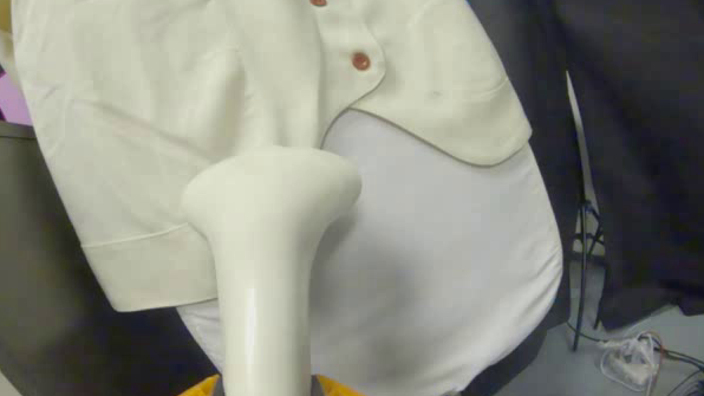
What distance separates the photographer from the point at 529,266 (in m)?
0.337

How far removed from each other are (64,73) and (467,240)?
365 millimetres

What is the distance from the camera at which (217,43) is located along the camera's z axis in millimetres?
269

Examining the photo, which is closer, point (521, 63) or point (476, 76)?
point (476, 76)

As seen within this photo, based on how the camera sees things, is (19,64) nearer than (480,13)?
Yes

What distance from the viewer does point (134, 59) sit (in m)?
0.245

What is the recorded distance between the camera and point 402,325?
0.305 meters

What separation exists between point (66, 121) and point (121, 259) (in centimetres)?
13.0

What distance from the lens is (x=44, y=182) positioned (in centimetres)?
23.2

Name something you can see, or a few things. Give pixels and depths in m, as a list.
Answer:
- cream shirt (217, 51): 0.269 m
- glossy white steamer (264, 276): 0.138 m

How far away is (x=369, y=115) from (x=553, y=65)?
773 mm

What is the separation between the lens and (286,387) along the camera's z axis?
116mm

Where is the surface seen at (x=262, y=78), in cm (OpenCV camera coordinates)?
(-6.5, -10.7, 28.0)

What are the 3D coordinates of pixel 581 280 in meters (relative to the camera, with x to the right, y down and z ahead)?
(0.809, 0.300, 1.136)

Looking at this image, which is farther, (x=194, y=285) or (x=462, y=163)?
(x=462, y=163)

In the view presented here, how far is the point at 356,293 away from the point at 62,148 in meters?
0.262

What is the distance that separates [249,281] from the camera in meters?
0.136

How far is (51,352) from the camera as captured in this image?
162mm
